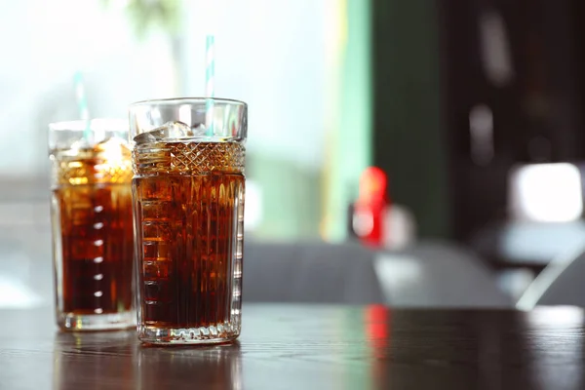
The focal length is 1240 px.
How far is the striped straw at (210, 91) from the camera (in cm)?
80.9
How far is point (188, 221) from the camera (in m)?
0.792
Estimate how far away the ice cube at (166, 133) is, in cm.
79.3
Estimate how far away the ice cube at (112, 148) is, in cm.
90.5
